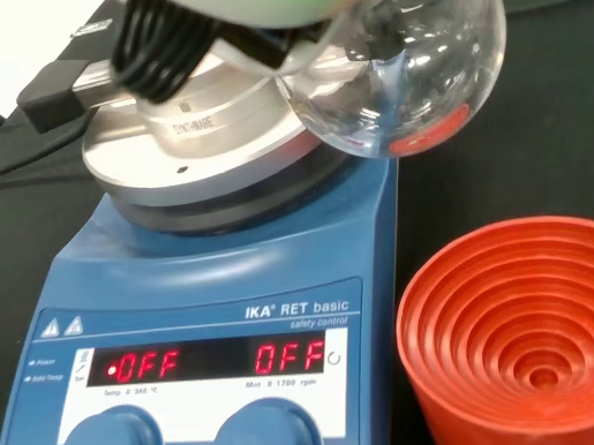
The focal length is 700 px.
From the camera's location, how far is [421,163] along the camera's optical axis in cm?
39.5

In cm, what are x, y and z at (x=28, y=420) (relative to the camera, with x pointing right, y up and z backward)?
(-10.8, -8.0, -28.5)

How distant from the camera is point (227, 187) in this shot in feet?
0.948

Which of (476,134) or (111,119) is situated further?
(476,134)

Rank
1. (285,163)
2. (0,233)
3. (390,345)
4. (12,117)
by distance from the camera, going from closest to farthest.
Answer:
(390,345) < (285,163) < (0,233) < (12,117)

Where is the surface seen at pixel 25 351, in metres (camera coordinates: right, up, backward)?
(-0.116, -0.055, -0.304)

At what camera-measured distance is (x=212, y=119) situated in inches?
11.98

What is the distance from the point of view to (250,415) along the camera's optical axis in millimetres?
242

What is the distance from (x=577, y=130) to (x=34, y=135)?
0.426m

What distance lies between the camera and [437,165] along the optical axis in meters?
0.388

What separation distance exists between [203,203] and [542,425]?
0.521ft

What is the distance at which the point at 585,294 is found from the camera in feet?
0.849

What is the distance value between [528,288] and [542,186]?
96 millimetres

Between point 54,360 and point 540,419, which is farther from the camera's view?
point 54,360

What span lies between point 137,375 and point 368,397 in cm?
9.5

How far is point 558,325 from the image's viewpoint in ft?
0.872

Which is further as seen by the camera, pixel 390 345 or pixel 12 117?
pixel 12 117

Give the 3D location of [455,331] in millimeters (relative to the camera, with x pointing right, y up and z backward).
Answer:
(60, -41, -266)

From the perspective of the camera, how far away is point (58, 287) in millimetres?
317

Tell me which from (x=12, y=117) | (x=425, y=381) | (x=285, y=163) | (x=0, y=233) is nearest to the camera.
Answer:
(x=425, y=381)

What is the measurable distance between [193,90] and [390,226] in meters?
0.101

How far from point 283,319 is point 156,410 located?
59 mm

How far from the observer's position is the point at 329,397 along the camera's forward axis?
24.6 centimetres
